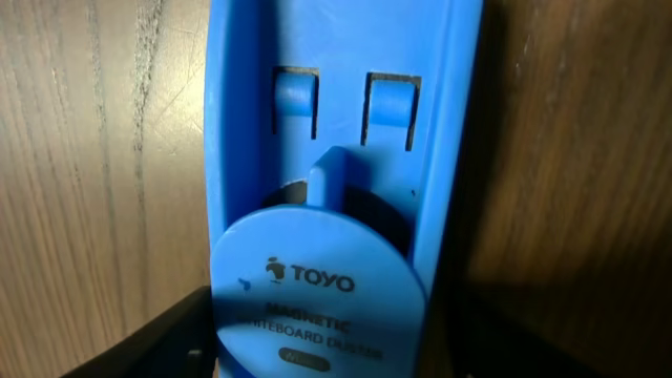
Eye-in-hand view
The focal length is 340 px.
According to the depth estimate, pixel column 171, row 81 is 9.4 cm from the camera.
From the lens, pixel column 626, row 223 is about 7.9 cm away.
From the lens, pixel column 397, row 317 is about 6.9 cm away.
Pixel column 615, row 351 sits 8.9 cm from the camera.
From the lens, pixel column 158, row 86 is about 9.6 cm away.
